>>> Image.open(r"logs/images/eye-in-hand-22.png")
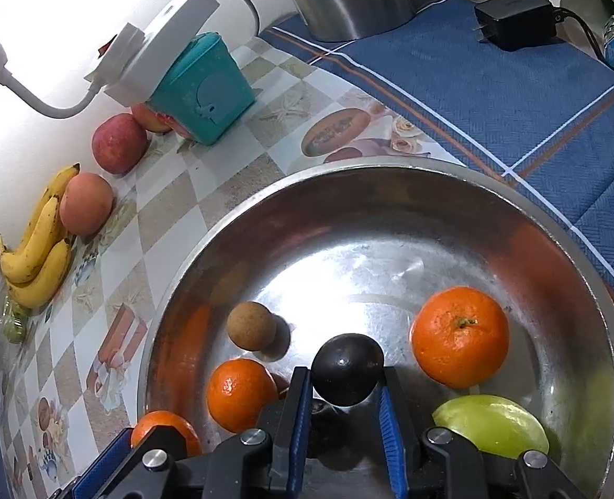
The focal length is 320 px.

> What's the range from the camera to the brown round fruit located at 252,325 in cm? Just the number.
15.3
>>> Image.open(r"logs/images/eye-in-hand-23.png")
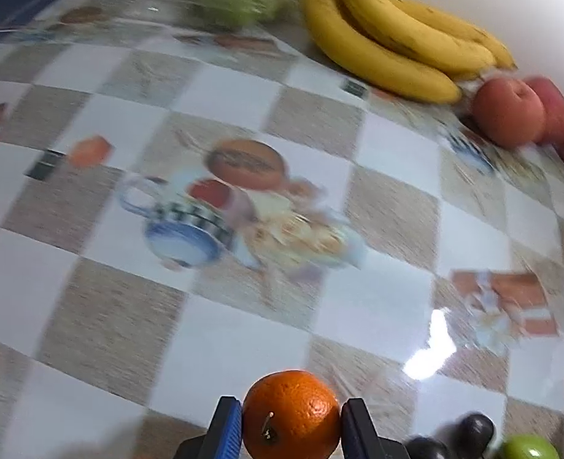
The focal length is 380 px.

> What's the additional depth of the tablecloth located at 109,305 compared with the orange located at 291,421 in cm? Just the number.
7.2
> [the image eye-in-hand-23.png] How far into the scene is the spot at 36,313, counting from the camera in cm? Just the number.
16.5
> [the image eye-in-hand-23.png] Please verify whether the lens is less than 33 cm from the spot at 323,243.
Yep
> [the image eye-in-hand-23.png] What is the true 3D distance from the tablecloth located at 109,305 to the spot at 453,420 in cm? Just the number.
19.7
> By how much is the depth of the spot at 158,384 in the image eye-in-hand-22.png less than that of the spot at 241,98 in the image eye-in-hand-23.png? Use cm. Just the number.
11.3
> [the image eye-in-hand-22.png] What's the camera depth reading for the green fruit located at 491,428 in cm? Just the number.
8.1
